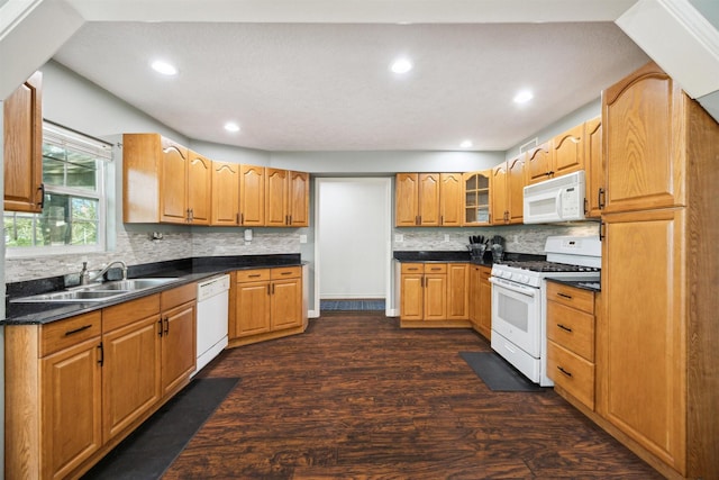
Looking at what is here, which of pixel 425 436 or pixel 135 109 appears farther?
pixel 135 109

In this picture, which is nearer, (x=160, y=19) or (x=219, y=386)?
(x=160, y=19)

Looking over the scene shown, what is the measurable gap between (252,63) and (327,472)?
2580 millimetres

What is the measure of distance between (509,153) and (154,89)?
4206 mm

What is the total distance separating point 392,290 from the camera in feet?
14.8

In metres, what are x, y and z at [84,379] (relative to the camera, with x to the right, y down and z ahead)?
(-1.38, 0.70, 1.46)

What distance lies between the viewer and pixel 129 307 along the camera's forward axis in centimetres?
174

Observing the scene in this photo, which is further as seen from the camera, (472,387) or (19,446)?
(472,387)

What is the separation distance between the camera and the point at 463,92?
2445mm

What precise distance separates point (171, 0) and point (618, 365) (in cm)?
295

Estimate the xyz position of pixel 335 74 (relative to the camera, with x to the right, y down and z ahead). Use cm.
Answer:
(-18, -124, 217)

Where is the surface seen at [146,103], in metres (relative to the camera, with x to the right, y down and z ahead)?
(-1.97, -1.26, 2.67)

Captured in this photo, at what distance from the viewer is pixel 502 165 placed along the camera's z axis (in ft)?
12.0

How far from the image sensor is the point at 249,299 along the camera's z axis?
333 centimetres

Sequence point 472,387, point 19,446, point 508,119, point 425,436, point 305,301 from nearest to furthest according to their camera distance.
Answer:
point 19,446, point 425,436, point 472,387, point 508,119, point 305,301

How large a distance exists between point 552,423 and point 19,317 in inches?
118

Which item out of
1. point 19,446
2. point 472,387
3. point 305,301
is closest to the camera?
point 19,446

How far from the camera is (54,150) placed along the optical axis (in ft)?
6.88

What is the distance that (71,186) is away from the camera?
7.34 ft

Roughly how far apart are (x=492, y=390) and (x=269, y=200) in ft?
10.5

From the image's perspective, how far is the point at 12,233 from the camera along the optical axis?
1.80m

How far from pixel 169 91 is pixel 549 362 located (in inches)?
151

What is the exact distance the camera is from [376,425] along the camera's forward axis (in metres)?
1.89
